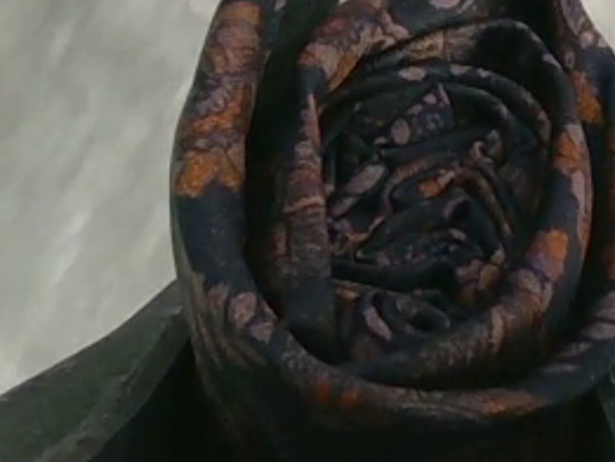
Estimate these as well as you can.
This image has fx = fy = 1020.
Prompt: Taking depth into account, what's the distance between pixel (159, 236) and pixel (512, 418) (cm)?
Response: 26.5 centimetres.

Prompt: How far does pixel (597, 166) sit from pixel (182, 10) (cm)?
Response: 25.7 centimetres.

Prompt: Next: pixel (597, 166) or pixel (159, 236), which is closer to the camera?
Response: Pixel (597, 166).

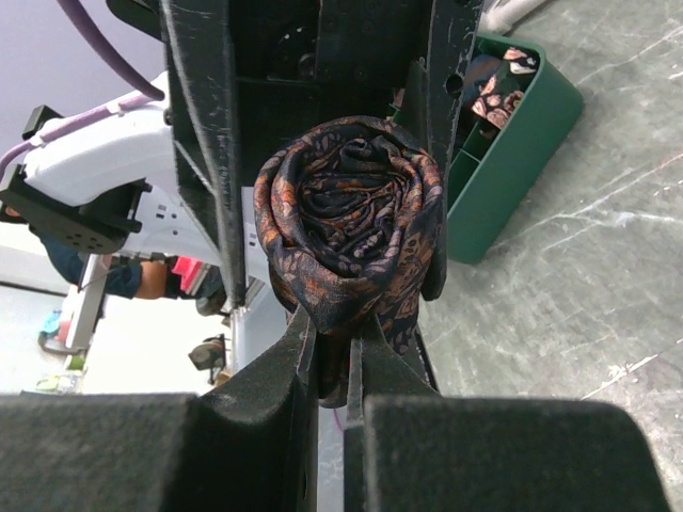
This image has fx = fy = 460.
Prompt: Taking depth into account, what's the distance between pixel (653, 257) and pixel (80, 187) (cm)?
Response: 47.9 centimetres.

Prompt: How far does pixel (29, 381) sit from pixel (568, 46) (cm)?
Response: 316.9 centimetres.

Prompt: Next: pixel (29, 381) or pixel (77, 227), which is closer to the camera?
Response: Pixel (77, 227).

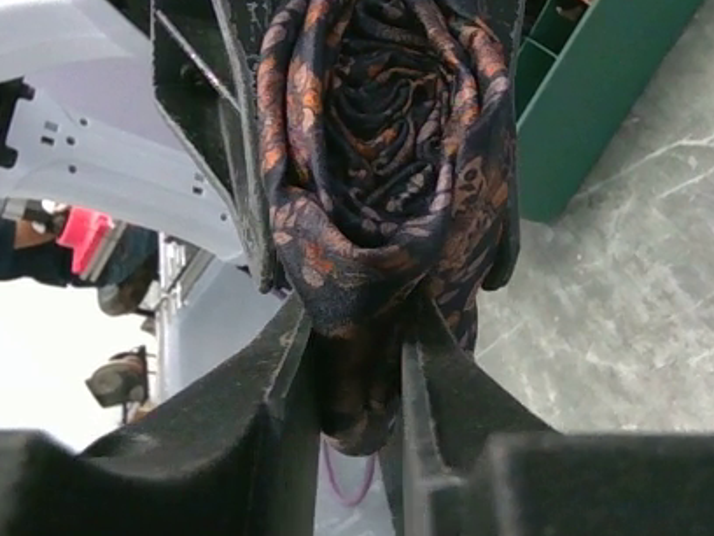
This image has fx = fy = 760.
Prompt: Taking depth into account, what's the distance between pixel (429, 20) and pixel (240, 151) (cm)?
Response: 5.6 centimetres.

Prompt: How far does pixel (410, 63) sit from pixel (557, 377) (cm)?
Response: 40.8 centimetres.

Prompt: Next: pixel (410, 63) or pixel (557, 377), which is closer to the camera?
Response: Pixel (410, 63).

